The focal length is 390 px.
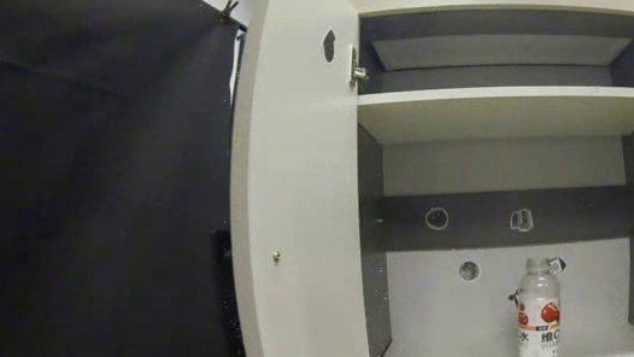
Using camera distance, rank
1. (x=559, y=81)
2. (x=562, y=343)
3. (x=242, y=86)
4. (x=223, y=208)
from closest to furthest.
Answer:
1. (x=242, y=86)
2. (x=562, y=343)
3. (x=559, y=81)
4. (x=223, y=208)

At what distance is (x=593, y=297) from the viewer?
563mm

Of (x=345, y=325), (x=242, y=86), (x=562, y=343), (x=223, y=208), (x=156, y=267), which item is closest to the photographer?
(x=242, y=86)

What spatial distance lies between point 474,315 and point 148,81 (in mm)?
956

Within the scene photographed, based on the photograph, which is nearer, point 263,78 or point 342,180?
point 263,78

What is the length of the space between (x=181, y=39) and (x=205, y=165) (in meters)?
0.409

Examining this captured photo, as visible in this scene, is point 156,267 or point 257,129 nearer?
point 257,129

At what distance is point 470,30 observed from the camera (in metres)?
0.512

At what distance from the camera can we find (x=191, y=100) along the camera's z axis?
1036 millimetres

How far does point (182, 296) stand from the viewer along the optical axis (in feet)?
3.020

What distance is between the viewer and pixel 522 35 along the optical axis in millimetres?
506

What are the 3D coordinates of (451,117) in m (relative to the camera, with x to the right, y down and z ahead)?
(0.183, -0.099, 0.518)

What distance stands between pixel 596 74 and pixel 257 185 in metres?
0.686

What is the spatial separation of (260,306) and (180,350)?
32.06 inches

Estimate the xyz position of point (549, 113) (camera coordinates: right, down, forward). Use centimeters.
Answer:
(31.7, -11.1, 47.2)

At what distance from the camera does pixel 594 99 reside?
1.288ft

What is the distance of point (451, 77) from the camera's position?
2.205ft

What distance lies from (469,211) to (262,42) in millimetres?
532

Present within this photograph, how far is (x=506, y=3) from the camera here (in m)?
0.427

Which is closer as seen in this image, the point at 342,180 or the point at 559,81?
the point at 342,180

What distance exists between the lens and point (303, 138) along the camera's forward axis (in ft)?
1.050

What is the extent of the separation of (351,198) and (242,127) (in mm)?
218

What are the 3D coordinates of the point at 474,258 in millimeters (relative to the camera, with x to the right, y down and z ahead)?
(276, 164, 644)
